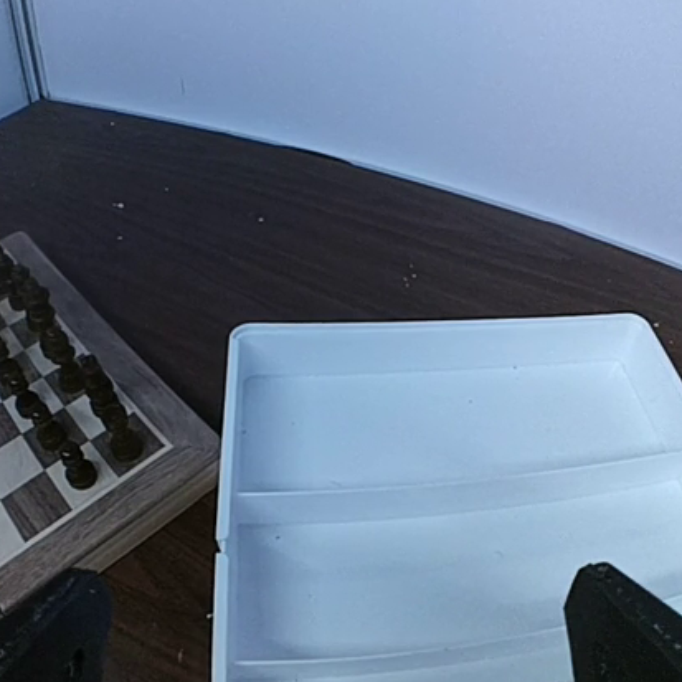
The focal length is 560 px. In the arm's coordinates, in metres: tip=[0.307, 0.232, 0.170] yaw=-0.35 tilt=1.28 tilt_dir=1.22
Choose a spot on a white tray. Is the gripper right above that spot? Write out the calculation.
White tray: pixel (426, 474)
Going straight down, the gripper lands: below the image
Gap right in the image ≈ 0.051 m
Gap up in the image ≈ 0.131 m
Image right, in the arm's axes = (cos(yaw), sin(yaw)) = (cos(-0.35), sin(-0.35)) = (0.939, -0.343)
Image up, in the arm's axes = (-sin(yaw), cos(yaw)) = (0.343, 0.939)
Move = gap right × image right + gap up × image up = 0.051 × (0.939, -0.343) + 0.131 × (0.343, 0.939) = (0.093, 0.106) m
Goal = tip + move = (0.307, 0.232) + (0.093, 0.106) = (0.400, 0.338) m
Distance to move = √(0.093² + 0.106²) = 0.141 m
Lined up (within 0.02 m)? 0.141 ≥ 0.02, so no
